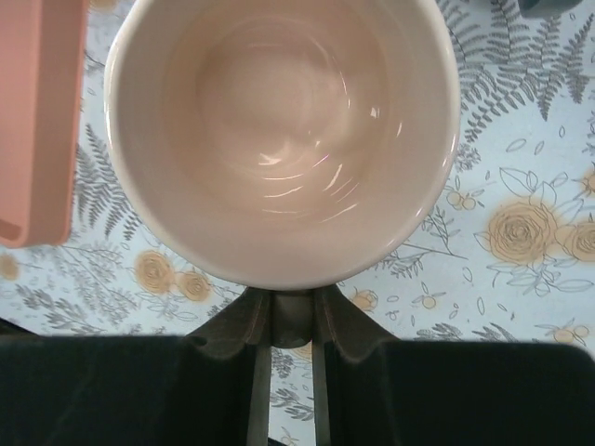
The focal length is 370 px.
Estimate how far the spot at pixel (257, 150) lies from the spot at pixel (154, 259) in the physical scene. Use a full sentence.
The direct distance between the spot at pixel (154, 259) and the spot at pixel (257, 150) works out to 22.7 cm.
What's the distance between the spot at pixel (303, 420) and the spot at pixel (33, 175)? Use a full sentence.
From the spot at pixel (303, 420) to the spot at pixel (33, 175) it is 30.3 cm.
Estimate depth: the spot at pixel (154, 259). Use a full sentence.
In this image, the depth of the spot at pixel (154, 259) is roughly 32.0 cm.
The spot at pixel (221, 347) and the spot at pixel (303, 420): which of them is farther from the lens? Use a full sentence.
Between the spot at pixel (221, 347) and the spot at pixel (303, 420), the more distant from the lens is the spot at pixel (303, 420).
